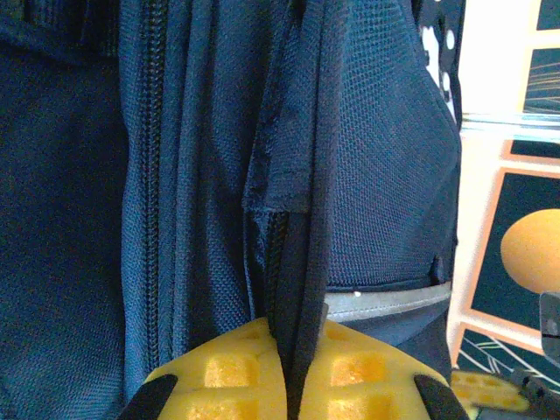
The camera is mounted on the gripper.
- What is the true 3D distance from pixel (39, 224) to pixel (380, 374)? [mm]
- 101 millimetres
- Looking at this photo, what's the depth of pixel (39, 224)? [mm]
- 102 millimetres
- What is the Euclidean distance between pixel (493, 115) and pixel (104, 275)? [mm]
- 882 millimetres
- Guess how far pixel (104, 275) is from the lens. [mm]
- 110 millimetres
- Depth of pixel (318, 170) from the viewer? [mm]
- 74 millimetres
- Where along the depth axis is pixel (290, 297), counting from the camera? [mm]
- 77 millimetres
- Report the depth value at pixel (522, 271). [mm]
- 699 millimetres
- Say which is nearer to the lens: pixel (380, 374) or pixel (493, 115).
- Pixel (380, 374)
